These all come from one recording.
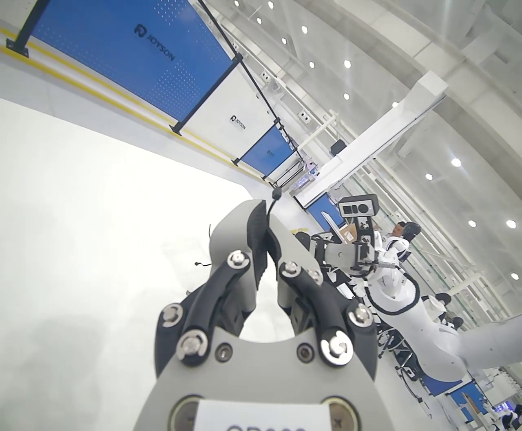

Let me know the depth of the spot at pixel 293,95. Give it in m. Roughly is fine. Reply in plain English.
The depth is 5.4 meters.

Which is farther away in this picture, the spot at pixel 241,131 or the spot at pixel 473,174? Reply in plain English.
Farther: the spot at pixel 473,174

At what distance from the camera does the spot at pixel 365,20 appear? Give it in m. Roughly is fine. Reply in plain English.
3.4 meters from the camera.

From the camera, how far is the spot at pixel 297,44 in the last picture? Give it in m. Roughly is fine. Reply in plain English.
It's about 4.7 meters away.

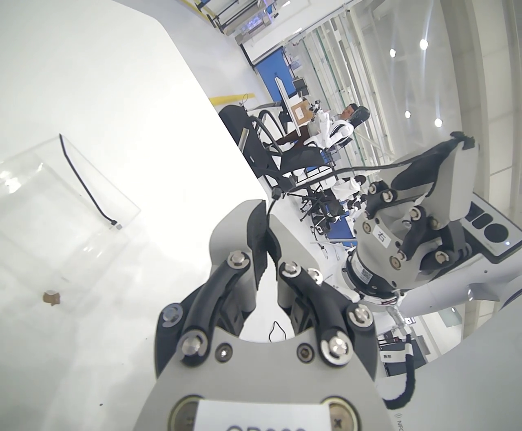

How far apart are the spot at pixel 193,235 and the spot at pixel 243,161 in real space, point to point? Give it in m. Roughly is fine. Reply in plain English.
Estimated: 0.4 meters.

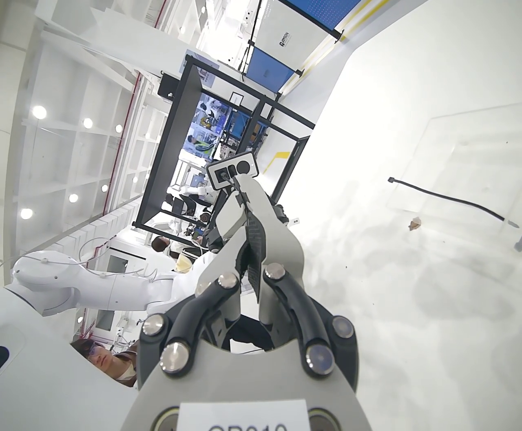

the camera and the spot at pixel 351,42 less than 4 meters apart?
Yes.

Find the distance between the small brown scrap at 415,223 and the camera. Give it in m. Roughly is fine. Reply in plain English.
It's 0.2 meters away.

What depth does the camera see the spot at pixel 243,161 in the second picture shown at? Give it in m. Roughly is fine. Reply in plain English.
I'd say 0.6 meters.

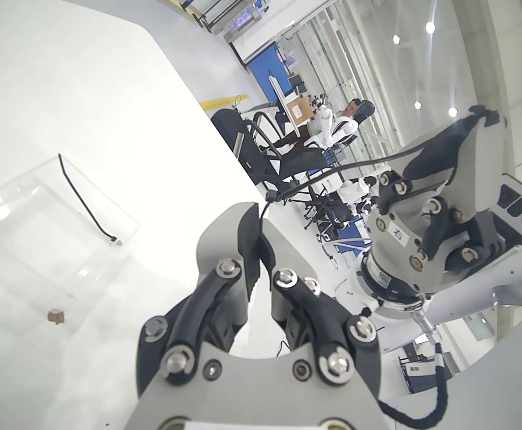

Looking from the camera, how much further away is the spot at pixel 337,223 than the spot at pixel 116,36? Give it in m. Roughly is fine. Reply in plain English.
It's 3.9 meters deeper.

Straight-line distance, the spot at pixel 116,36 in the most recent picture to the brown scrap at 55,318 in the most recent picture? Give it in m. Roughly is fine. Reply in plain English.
Around 0.5 meters.

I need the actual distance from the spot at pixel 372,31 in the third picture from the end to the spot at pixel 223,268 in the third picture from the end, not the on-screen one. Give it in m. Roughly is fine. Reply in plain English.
Just about 6.3 meters.

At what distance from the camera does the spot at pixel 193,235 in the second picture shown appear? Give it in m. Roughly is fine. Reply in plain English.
Estimated at 0.3 meters.

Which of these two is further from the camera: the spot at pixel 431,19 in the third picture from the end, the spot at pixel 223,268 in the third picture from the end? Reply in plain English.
The spot at pixel 431,19 in the third picture from the end, it's more distant.

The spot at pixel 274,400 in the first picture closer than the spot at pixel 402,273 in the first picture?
Yes.

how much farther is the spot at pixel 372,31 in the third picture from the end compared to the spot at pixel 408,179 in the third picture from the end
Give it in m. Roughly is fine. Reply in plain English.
4.0 meters.

